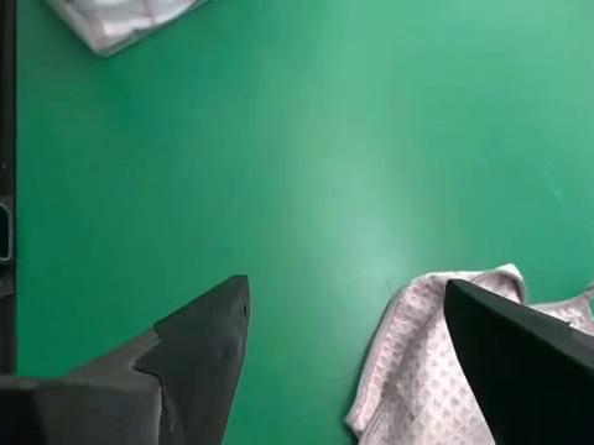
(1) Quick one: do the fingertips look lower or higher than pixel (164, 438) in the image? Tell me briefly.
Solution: The fingertips are higher in the image.
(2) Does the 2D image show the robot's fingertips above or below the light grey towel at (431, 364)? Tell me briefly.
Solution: The robot's fingertips appear above the light grey towel at (431, 364) in the 2D image.
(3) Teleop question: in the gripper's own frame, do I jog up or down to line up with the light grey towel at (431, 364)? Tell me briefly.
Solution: It's down in the gripper's frame.
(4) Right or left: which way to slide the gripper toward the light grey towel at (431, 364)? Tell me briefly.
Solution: Should be right.
